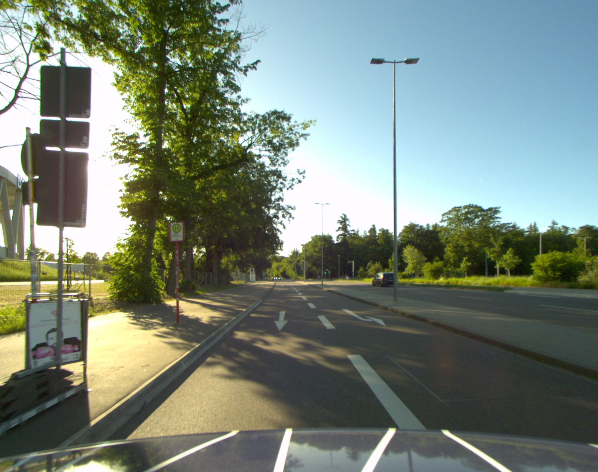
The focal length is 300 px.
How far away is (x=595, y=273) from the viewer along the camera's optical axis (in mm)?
23673

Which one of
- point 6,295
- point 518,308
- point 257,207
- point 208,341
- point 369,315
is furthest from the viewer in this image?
point 257,207

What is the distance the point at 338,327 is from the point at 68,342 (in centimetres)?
729

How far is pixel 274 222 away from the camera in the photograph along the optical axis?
37.8 meters

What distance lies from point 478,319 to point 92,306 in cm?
1535

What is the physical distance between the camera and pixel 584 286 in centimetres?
2324

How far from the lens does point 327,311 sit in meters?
13.6

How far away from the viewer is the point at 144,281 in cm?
1512

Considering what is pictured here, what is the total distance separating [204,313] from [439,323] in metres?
8.88

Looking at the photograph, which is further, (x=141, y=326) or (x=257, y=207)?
(x=257, y=207)

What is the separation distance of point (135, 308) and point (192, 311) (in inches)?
120

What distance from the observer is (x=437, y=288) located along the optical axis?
27.7 metres

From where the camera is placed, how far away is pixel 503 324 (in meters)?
8.39

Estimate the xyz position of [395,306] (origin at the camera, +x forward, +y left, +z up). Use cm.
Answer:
(1359, -430, -322)

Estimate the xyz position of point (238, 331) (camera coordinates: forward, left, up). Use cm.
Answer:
(910, 189, -297)

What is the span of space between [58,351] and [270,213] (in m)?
40.2

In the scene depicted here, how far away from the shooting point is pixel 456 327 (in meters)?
8.38

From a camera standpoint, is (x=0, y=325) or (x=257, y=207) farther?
(x=257, y=207)

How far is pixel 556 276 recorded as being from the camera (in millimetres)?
26253

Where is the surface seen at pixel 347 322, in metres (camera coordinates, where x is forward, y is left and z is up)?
(10.44, -1.68, -3.04)

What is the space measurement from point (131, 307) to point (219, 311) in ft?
14.7

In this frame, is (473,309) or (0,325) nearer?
(0,325)

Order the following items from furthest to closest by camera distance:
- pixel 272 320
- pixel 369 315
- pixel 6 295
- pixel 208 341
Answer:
pixel 6 295, pixel 369 315, pixel 272 320, pixel 208 341
